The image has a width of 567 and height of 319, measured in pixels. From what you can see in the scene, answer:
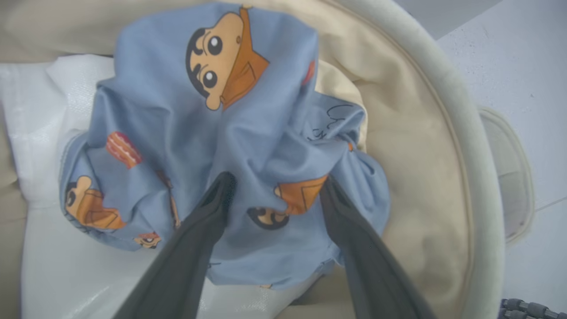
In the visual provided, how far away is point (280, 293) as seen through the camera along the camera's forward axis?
19.9 cm

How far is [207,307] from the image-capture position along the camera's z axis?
193 millimetres

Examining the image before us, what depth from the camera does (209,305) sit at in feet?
0.635

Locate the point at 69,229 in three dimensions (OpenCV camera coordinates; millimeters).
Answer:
(-193, 70, 190)

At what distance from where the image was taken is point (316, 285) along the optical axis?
20.2 centimetres

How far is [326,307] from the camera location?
0.612ft

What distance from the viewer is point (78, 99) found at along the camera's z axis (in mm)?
166

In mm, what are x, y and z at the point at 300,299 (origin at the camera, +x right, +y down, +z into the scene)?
(17, 137, 201)

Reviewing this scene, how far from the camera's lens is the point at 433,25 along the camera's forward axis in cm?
21.5

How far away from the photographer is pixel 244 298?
0.198 m

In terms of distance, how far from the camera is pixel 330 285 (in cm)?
19.7
